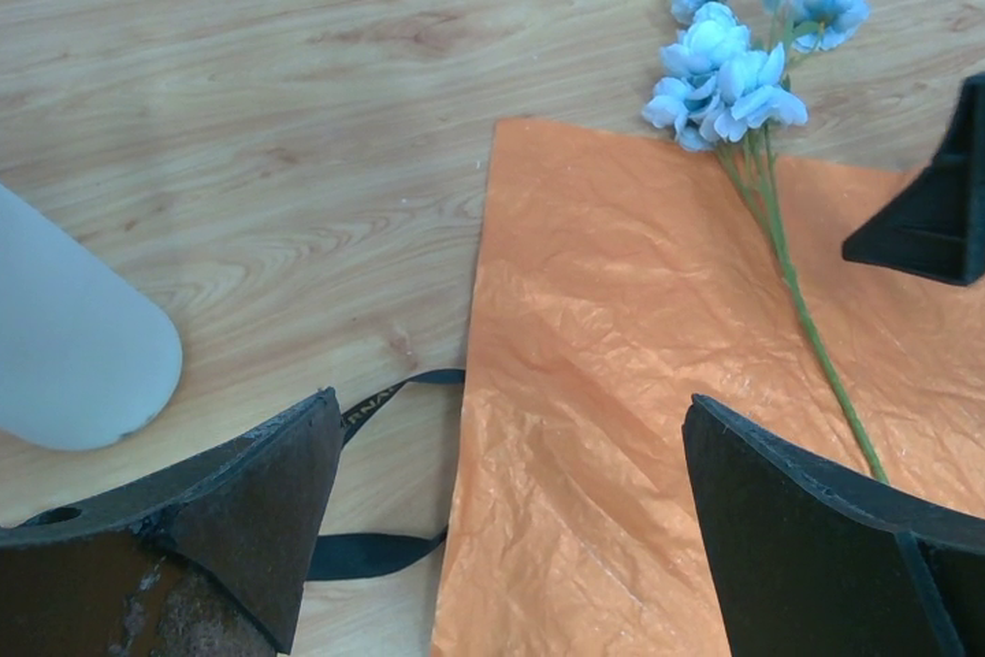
Could a small rightward step, from the camera's view, help line the gripper up with the vase?
a) yes
b) no
Answer:
b
If this photo were mirrored left to right, would the vase end up on the right half?
a) no
b) yes
Answer:
b
